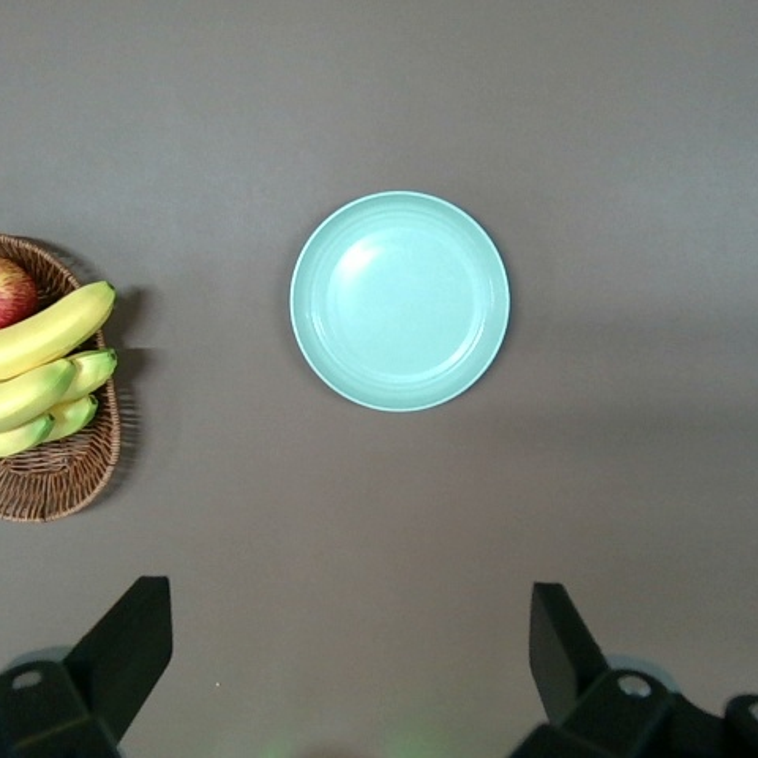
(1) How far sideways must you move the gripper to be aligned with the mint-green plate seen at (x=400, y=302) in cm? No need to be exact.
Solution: 2 cm right, roughly.
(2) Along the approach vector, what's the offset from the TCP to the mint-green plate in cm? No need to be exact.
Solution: About 42 cm, forward only.
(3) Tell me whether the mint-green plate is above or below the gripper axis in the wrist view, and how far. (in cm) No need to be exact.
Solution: Should be 10 cm up.
